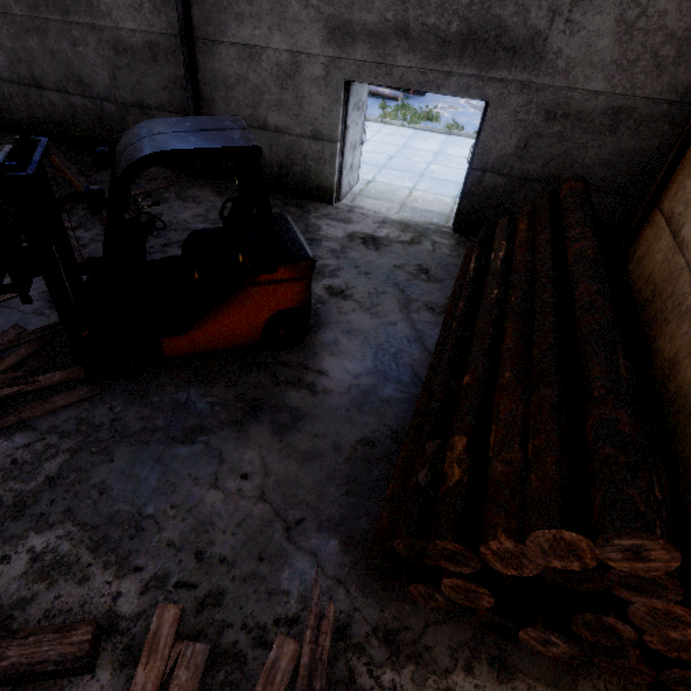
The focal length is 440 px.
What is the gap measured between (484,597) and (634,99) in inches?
268

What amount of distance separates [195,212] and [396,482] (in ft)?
21.0

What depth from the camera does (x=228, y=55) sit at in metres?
7.59

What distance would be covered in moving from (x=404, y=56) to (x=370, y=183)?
11.0 feet

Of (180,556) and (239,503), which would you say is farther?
(239,503)

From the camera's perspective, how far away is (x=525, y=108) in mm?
6710

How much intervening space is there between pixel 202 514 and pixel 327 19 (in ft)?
24.1

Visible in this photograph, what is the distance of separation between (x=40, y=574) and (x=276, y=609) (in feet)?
5.91

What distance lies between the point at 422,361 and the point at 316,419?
1627 mm

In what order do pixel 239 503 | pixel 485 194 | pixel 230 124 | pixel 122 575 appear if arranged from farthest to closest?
pixel 485 194
pixel 230 124
pixel 239 503
pixel 122 575

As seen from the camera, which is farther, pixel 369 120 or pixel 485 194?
pixel 369 120

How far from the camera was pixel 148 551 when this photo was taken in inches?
134

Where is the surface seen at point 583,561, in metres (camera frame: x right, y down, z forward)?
(1.24, 1.14, 2.39)

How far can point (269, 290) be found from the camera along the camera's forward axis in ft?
15.2

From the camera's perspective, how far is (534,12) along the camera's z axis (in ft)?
19.7

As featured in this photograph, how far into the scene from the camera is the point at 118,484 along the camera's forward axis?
12.5 ft

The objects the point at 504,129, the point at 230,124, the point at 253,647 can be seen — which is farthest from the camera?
the point at 504,129

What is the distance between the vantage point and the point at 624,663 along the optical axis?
2.88 m

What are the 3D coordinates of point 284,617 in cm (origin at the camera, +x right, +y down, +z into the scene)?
(-45, 197, 318)

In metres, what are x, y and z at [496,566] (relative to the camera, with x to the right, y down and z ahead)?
(0.91, 1.34, 2.74)

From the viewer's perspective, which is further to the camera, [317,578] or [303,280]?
[303,280]

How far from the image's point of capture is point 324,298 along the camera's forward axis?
6.24 m

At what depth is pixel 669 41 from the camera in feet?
19.0
